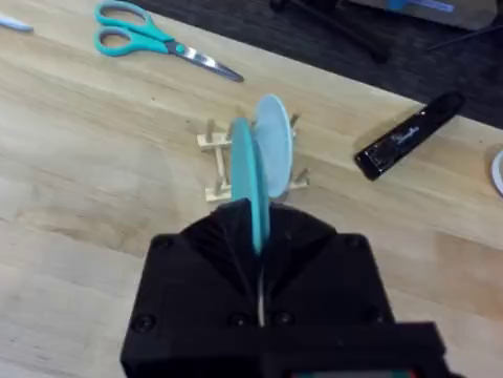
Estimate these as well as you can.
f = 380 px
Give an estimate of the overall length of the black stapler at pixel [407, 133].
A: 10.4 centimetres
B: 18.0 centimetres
B: 18.0 centimetres
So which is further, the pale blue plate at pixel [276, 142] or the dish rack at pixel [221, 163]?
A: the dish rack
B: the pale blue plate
A: the dish rack
